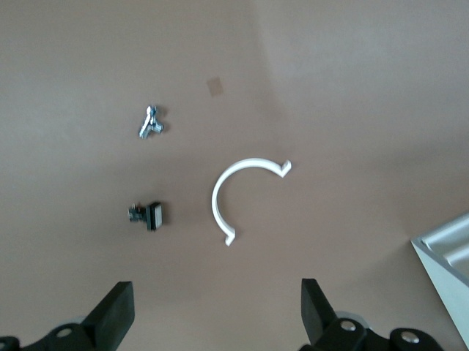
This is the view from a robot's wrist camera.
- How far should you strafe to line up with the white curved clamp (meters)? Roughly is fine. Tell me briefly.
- It's 0.09 m right.
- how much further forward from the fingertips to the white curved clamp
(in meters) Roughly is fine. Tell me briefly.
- 0.36 m ahead.
